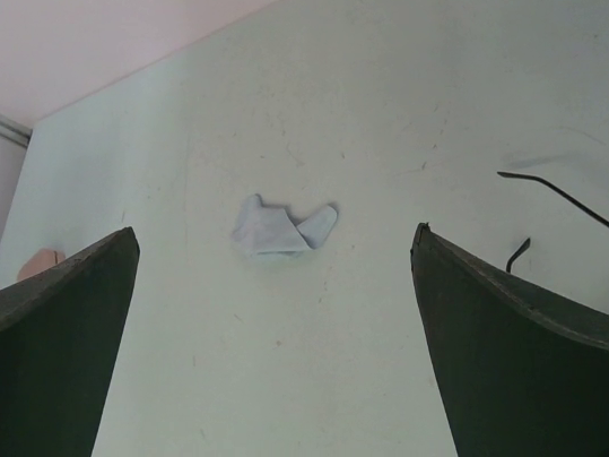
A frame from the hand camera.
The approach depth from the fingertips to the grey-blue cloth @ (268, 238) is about 0.188 m.
